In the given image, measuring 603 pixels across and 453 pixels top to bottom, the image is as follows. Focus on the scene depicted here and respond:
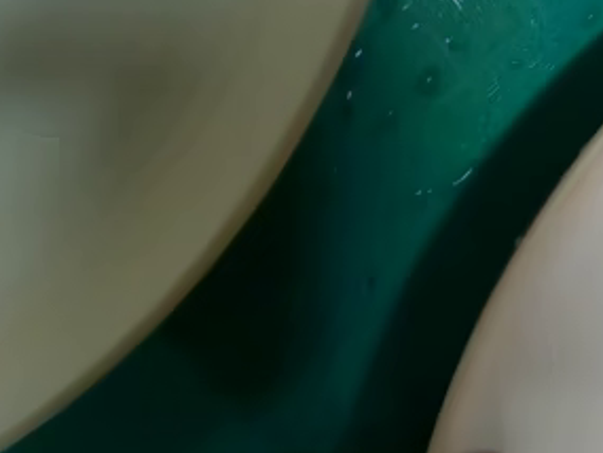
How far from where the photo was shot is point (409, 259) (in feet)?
0.30

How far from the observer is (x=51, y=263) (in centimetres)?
8.4

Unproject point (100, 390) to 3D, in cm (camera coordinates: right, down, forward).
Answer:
(-2.6, 2.2, 9.6)

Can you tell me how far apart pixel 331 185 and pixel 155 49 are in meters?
0.03

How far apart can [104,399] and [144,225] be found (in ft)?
0.09

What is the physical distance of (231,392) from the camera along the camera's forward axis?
0.10 m

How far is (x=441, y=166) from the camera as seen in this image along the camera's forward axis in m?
0.09

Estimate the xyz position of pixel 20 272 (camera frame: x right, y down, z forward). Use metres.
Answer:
(-0.032, 0.005, 0.085)

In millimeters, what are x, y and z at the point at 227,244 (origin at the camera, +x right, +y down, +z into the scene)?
(-9, 2, 87)

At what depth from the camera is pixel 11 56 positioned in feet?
0.26

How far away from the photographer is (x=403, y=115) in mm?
89

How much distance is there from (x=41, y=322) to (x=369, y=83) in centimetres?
4.9

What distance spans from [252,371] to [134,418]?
0.67 inches

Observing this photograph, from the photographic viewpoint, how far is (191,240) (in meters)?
0.08

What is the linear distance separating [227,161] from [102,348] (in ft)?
0.09

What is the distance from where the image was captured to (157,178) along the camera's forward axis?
0.271 feet

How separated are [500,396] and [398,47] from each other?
50 millimetres

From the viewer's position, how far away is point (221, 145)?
8.3 centimetres
